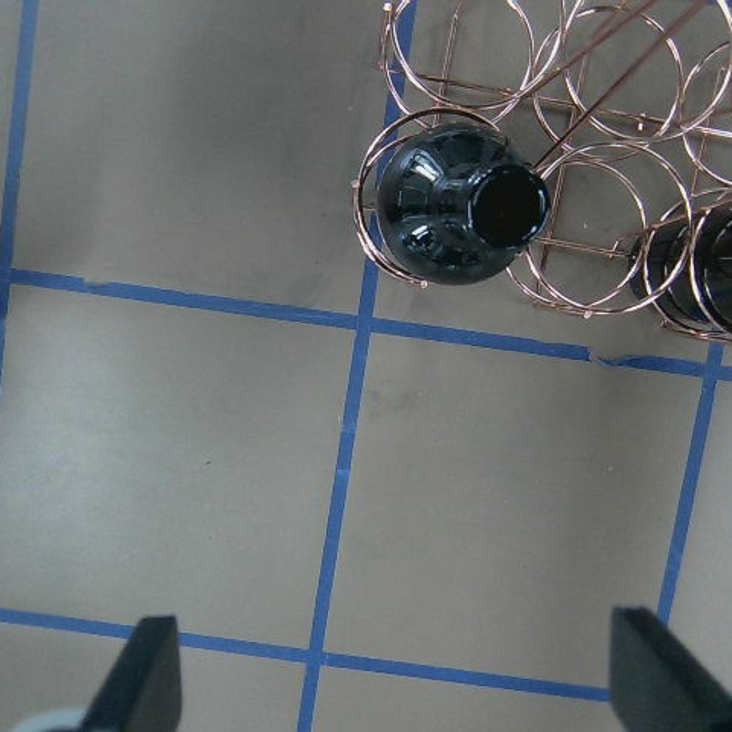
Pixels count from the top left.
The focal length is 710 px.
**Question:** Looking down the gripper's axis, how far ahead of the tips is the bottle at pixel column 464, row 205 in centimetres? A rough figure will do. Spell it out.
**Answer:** eight centimetres

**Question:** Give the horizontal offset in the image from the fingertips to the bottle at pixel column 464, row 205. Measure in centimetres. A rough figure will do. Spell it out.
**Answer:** three centimetres right

